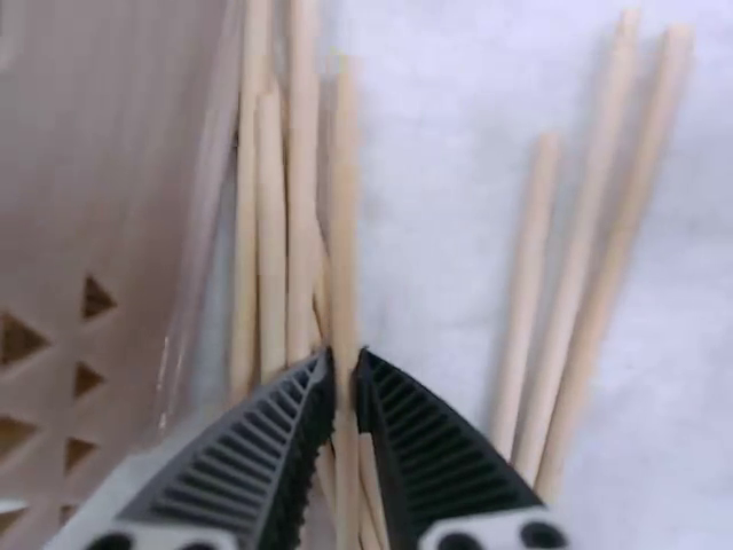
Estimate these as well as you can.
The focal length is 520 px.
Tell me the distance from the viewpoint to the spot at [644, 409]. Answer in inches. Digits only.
4.9
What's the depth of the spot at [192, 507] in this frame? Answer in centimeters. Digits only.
8.3
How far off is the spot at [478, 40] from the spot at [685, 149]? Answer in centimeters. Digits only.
4.9
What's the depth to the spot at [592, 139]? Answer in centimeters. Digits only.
11.2
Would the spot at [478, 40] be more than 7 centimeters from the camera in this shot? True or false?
True.
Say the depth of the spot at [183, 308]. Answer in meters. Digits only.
0.131
